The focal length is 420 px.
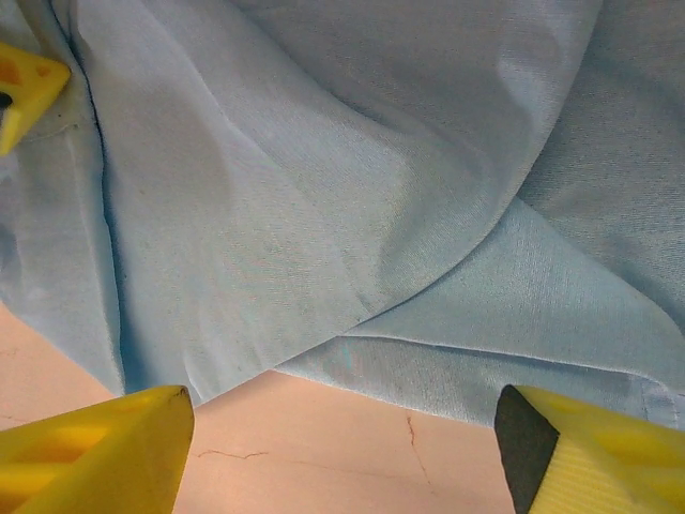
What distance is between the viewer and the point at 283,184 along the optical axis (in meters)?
0.155

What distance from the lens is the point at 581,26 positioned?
0.116 meters

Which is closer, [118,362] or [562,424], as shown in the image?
[562,424]

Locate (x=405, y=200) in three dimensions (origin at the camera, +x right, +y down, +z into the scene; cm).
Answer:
(2.2, -1.9, 14.1)

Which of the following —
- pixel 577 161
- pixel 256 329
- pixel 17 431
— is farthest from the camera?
pixel 256 329

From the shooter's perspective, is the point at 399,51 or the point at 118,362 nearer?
the point at 399,51

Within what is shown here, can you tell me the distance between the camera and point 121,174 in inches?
7.38

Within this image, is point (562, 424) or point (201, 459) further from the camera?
point (201, 459)

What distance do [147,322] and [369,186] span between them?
0.139 meters

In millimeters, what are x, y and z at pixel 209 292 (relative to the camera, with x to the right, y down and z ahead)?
(-59, 16, 189)

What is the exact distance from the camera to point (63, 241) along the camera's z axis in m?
0.207

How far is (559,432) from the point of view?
0.070m

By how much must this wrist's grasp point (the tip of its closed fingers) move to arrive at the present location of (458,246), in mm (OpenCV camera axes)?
(37, -37, 43)

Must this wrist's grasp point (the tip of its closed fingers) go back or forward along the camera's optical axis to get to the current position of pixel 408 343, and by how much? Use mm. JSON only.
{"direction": "forward", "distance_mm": 63}

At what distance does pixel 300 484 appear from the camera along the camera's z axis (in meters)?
0.205

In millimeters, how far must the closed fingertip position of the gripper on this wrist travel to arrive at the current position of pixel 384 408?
90

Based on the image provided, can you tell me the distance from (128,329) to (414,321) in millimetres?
152

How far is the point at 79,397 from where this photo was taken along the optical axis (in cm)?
25.7

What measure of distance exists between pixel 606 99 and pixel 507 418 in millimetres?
98

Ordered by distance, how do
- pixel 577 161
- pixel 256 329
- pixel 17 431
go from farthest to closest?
pixel 256 329
pixel 577 161
pixel 17 431

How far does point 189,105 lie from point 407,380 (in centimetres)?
13.4

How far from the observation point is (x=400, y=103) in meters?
0.145

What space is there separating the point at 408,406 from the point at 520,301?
0.058m

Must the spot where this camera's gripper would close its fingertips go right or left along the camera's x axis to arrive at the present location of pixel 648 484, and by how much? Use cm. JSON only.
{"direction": "right", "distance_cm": 4.1}

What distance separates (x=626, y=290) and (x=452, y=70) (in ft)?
0.284

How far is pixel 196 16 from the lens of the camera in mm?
148

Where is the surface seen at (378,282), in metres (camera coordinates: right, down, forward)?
(0.013, 0.009, 0.149)
